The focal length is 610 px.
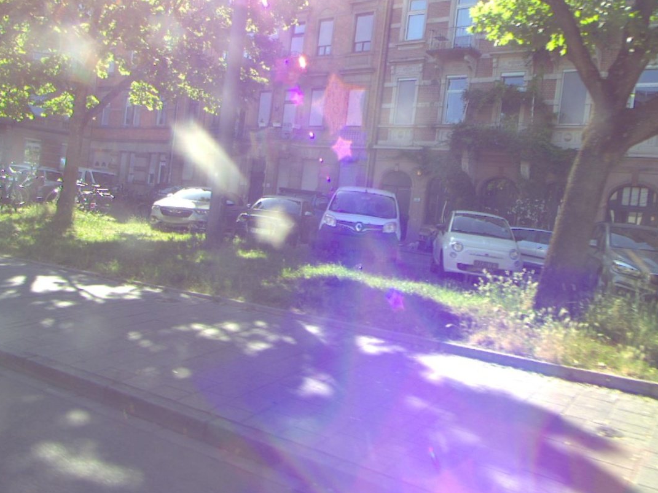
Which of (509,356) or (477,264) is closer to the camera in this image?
(509,356)

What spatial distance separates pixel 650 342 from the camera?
6386mm

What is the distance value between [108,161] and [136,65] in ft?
100

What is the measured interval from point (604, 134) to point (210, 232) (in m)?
7.76

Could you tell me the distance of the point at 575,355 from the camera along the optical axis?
613cm

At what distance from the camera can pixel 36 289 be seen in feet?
25.4

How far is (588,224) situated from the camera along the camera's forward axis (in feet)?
23.8

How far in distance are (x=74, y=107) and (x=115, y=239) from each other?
5615 millimetres

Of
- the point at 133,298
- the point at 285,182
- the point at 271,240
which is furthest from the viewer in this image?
the point at 285,182

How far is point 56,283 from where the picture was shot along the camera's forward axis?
837cm

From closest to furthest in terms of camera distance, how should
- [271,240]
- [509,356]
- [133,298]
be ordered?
[509,356]
[133,298]
[271,240]

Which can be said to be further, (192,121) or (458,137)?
(192,121)

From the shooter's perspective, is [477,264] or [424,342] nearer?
[424,342]

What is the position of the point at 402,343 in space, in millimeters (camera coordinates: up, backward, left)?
(-1000, -6526, -787)

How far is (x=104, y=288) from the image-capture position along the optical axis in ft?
27.1

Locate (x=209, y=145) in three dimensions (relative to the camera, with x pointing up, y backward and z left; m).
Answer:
(5.86, -36.70, 7.22)

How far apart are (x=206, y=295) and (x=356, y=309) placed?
206 cm

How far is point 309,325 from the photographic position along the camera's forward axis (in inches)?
276

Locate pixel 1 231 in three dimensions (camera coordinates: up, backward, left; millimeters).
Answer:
(318, -12885, 6863)

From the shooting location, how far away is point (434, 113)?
26791 millimetres

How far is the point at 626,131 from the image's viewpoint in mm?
7022

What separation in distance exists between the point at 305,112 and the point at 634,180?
1653 cm

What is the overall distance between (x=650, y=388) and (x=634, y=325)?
152cm
